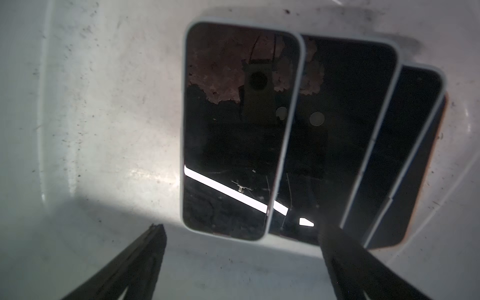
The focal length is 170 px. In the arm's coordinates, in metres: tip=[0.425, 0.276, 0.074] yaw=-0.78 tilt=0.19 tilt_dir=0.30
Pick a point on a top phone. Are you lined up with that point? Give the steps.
Top phone: at (239, 130)
Spot straight below the gripper: (236, 193)
Gap right in the picture ≈ 0.002 m
Gap up in the picture ≈ 0.049 m
Picture right, in the arm's axes = (cos(yaw), sin(yaw)) = (cos(-0.78), sin(-0.78)) = (0.711, -0.703)
Picture up, in the arm's axes = (-sin(yaw), cos(yaw)) = (0.703, 0.711)
Move = gap right × picture right + gap up × picture up = 0.002 × (0.711, -0.703) + 0.049 × (0.703, 0.711) = (0.036, 0.033) m
Goal = tip + move = (0.425, 0.276) + (0.036, 0.033) = (0.461, 0.309) m
Distance to move = √(0.036² + 0.033²) = 0.049 m
Lined up (within 0.02 m)? 0.049 ≥ 0.02, so no
